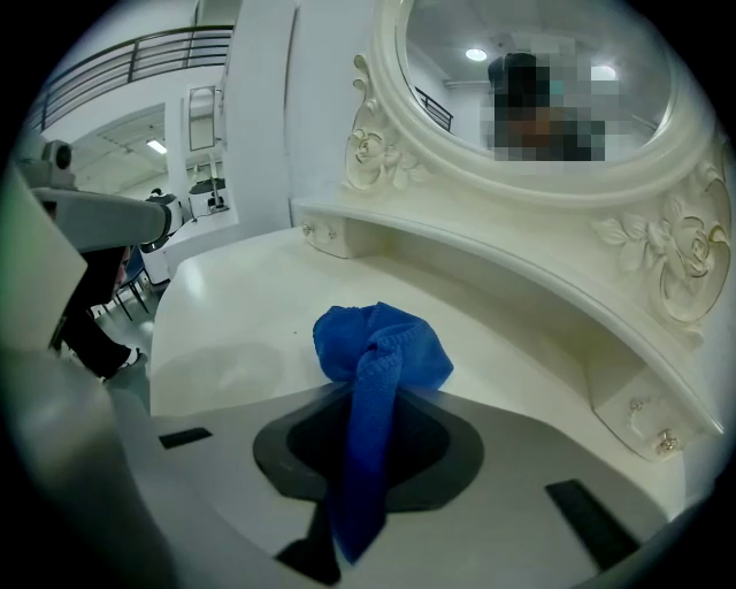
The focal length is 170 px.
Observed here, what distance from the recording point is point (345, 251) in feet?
0.978

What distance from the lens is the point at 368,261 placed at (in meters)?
0.308

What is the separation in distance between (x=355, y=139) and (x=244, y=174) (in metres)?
0.566

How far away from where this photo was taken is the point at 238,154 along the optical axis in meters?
0.474

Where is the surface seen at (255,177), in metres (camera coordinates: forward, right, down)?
(0.564, -0.470, -0.483)

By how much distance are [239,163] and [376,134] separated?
62.6cm

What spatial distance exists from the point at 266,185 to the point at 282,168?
10.1 centimetres

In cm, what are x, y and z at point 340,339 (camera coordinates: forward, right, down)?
(11.6, -2.0, 3.1)

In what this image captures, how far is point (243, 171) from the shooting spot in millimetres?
522

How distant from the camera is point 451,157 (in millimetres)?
193

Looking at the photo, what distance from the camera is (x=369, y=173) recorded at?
29.8 cm

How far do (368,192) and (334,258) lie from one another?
14.9 cm

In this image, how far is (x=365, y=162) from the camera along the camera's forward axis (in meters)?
0.295

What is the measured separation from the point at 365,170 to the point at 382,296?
259mm

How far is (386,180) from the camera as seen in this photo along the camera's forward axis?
282 mm

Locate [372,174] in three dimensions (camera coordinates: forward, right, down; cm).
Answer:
(29.6, 0.4, -23.2)

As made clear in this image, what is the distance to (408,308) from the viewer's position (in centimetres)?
21.1
